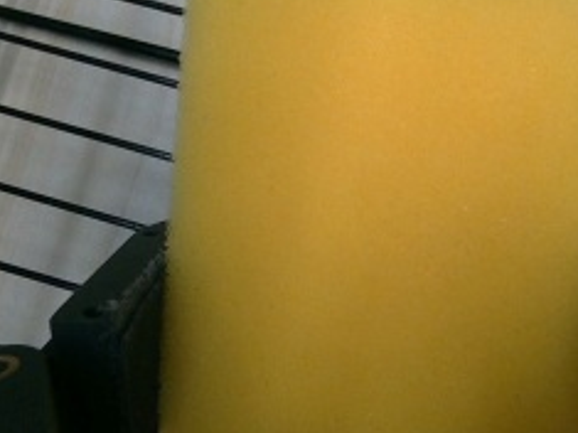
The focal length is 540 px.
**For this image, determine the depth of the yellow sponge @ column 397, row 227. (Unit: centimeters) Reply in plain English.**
That's 7.2 centimetres.

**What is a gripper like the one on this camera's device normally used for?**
It is used for grasping and holding objects.

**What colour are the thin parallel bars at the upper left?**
They are black.

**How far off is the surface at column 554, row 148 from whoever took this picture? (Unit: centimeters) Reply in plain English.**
Roughly 7.2 centimetres from the viewpoint.

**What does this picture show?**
A close-up of a large yellow object that looks like foam or sponge, with a dark gripper part at the lower left and black wires or bars over a pale surface behind it.

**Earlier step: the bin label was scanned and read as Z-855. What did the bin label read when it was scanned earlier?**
Z-855

